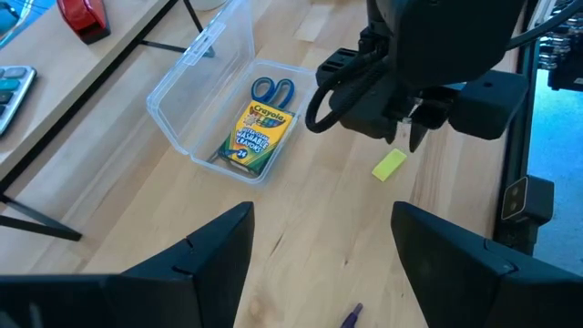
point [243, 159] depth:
426 mm
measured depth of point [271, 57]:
557 mm
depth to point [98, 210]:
452 mm
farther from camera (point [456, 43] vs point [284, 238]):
point [284, 238]
